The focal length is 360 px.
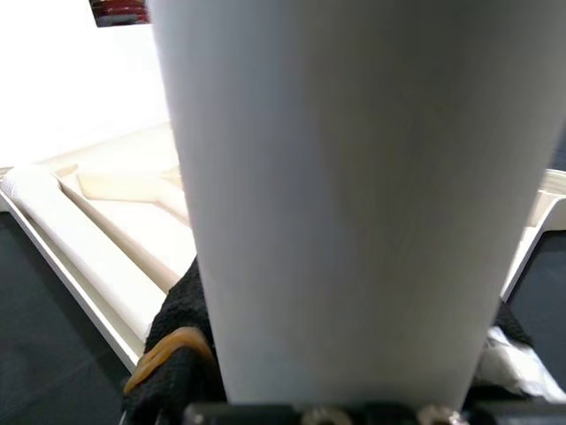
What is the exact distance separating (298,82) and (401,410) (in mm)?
56

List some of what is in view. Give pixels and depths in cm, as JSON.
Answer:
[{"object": "upright leg", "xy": [354, 195], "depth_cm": 4.6}]

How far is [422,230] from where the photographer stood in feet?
0.156

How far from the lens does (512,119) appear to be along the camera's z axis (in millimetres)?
43

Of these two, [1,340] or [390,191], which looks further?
[1,340]

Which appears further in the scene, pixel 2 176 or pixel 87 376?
pixel 2 176

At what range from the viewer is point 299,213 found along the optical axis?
0.048 m

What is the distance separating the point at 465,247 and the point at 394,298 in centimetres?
1.2

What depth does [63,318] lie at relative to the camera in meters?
0.218

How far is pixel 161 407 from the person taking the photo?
61 millimetres

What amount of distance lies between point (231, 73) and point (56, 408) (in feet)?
0.659

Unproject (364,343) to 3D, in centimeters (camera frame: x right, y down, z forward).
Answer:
(1.3, 2.1, 5.6)

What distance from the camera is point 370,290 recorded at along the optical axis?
52 millimetres

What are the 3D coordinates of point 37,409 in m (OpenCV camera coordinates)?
(-0.119, 0.097, 0.173)

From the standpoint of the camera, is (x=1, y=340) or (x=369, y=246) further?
(x=1, y=340)

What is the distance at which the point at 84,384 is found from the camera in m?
0.182

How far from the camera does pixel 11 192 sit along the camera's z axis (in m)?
0.278
